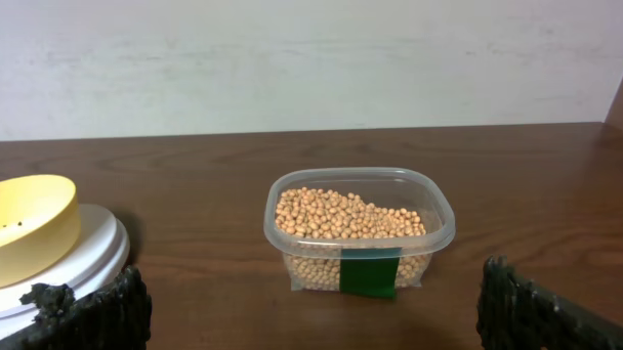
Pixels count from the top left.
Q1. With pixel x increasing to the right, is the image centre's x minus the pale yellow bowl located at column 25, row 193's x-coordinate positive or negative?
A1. positive

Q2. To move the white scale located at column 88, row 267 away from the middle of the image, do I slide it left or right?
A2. left

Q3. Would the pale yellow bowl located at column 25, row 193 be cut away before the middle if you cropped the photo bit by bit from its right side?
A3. no

